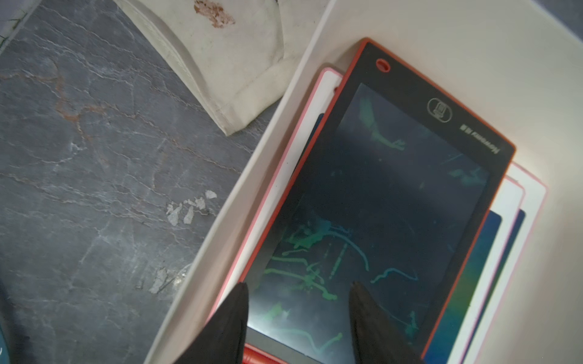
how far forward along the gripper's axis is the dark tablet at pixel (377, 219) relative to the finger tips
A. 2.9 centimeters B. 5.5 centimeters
B. 5.5 centimeters

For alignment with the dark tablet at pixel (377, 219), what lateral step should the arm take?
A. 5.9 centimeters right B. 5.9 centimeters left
A. 5.9 centimeters right

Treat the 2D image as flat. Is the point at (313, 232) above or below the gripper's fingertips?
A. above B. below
A. above

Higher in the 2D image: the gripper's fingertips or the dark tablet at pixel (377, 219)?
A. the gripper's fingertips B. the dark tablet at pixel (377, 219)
B. the dark tablet at pixel (377, 219)

